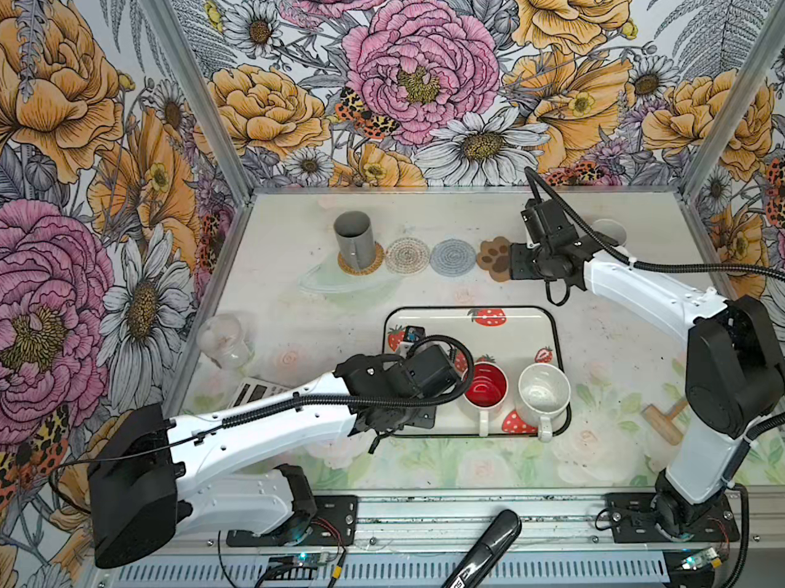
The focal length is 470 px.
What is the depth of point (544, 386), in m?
0.880
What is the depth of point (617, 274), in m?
0.608
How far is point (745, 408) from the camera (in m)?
0.484
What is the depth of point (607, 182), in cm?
129.2
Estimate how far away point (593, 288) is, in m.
0.651
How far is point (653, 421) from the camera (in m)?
0.837
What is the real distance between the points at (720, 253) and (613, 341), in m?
0.427
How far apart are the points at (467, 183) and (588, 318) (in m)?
0.494
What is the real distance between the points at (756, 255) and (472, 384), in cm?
68.6
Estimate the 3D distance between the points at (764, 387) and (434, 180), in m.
0.918
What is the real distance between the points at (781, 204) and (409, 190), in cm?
85.9
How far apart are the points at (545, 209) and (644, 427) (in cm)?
45.8
